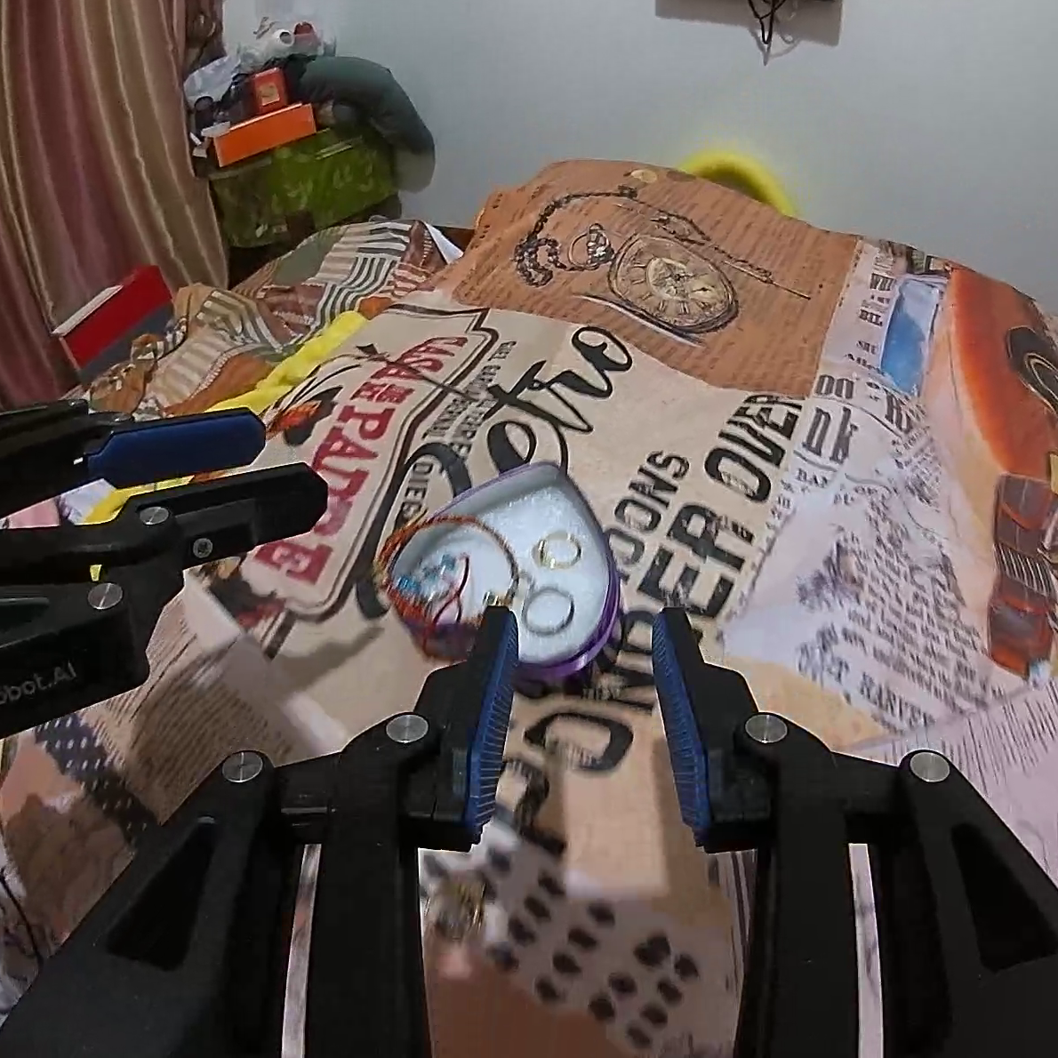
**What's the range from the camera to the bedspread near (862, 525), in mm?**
Approximately 270 millimeters.

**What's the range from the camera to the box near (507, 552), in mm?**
Approximately 244 millimeters.

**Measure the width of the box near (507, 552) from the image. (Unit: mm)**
Approximately 96 millimeters.

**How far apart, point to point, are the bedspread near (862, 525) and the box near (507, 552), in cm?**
Approximately 19 centimeters.

